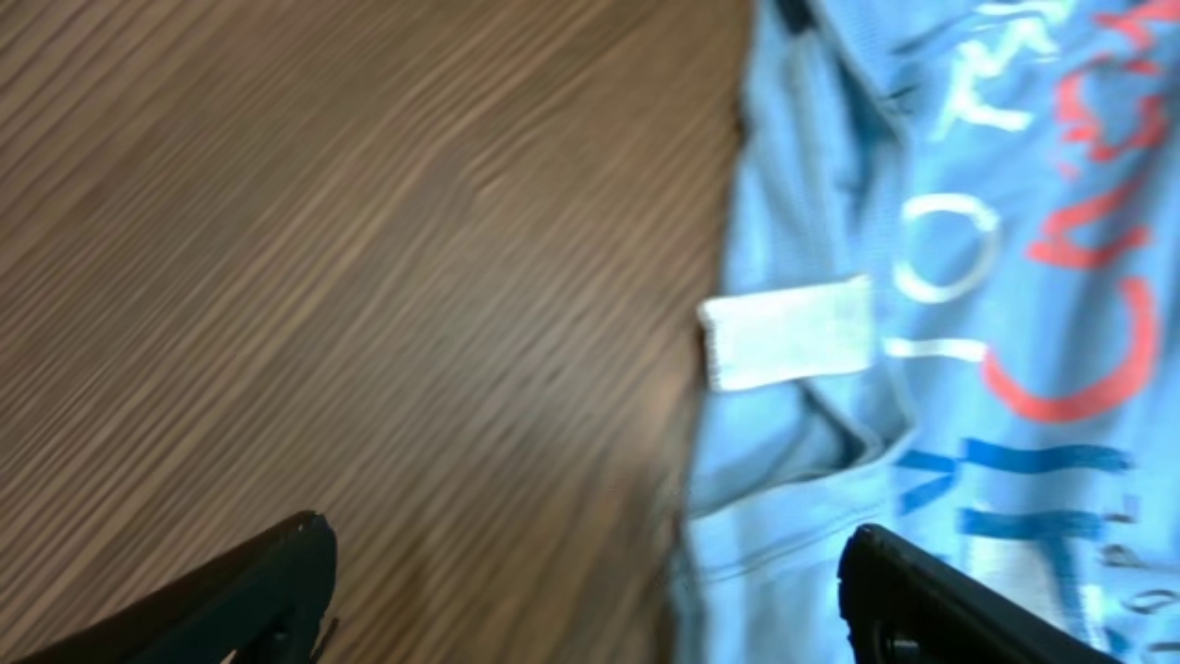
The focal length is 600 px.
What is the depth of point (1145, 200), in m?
0.203
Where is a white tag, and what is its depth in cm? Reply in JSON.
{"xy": [784, 334], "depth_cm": 17.1}
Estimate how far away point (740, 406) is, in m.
0.174
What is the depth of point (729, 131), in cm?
20.5
